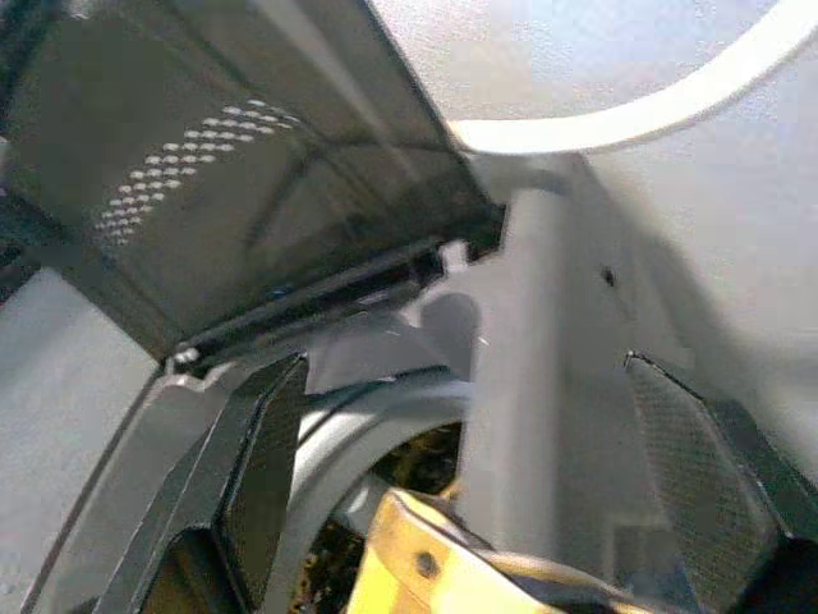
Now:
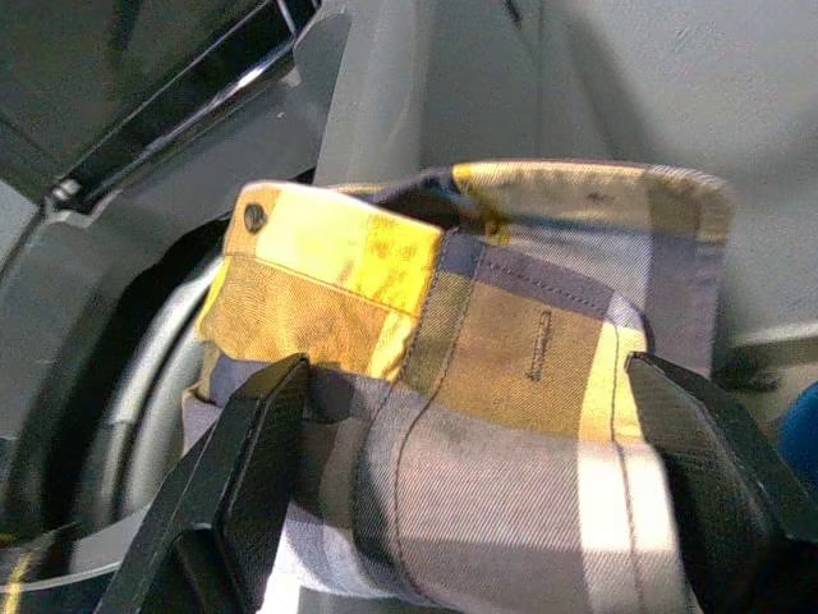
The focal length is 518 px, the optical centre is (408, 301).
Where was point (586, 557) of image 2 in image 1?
out of view
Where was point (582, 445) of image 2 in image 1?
out of view
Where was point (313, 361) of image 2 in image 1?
out of view
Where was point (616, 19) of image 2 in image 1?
[701, 252]
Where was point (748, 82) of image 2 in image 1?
out of view
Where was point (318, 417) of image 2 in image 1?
out of view
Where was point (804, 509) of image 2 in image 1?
on the gripper
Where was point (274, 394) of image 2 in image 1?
on the gripper
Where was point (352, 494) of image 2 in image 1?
out of view
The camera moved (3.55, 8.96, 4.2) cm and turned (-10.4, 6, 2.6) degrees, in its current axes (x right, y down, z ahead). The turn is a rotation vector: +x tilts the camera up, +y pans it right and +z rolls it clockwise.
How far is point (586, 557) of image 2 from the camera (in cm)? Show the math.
Match in image 1: out of view, so can't triangulate
Depth by eye ≈ 8.0 cm
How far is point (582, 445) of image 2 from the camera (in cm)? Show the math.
Match in image 1: out of view, so can't triangulate
Depth by eye ≈ 9.2 cm
